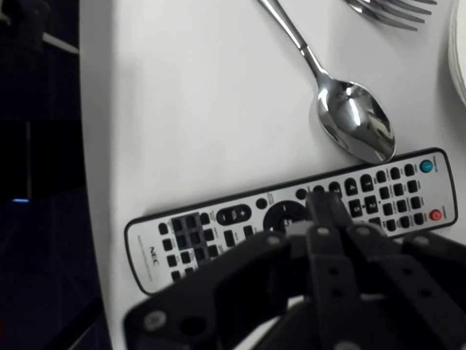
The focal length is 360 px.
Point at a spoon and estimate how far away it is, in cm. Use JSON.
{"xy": [356, 121], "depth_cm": 21.1}
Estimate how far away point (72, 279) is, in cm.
115.7
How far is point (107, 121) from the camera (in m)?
0.24
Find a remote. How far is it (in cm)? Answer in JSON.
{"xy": [259, 214], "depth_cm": 22.2}
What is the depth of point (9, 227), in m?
1.14
